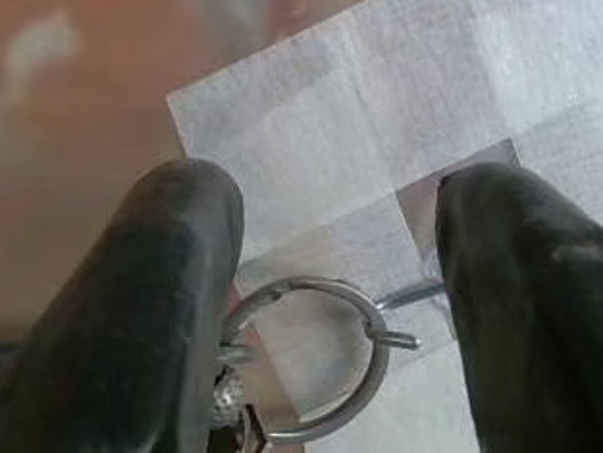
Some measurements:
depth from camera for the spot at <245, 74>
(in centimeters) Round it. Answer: 14 cm
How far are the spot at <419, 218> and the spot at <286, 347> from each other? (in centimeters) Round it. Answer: 4 cm
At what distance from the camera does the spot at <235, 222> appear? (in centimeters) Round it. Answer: 10 cm
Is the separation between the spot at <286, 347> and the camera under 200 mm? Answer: Yes
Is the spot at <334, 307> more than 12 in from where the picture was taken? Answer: No
